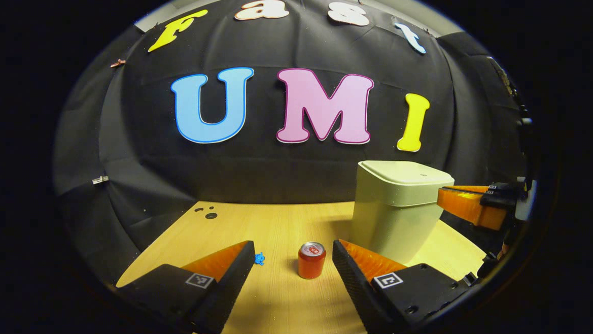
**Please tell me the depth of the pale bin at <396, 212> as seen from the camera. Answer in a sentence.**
Relative to the camera, the pale bin at <396, 212> sits at a depth of 240 mm.

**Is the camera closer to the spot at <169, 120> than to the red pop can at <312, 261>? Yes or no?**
no

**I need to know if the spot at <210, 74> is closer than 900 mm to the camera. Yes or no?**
yes

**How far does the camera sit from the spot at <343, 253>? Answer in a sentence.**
The range from the camera to the spot at <343, 253> is 118 mm.

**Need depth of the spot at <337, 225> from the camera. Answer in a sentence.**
The range from the camera to the spot at <337, 225> is 559 mm.

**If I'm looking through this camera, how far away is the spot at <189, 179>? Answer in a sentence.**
From where the picture was taken, the spot at <189, 179> is about 595 mm away.

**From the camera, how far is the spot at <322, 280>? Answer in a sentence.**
The camera is separated from the spot at <322, 280> by 303 mm.

